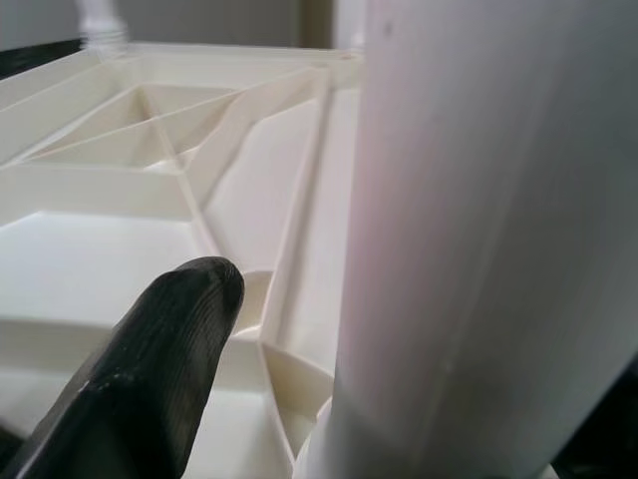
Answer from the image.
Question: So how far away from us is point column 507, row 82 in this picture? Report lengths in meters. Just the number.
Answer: 0.048

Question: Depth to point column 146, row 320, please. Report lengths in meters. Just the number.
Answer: 0.066

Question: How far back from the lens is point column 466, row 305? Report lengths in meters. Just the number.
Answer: 0.061

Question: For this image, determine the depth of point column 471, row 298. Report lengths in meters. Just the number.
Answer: 0.060

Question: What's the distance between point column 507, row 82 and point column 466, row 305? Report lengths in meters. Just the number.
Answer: 0.032

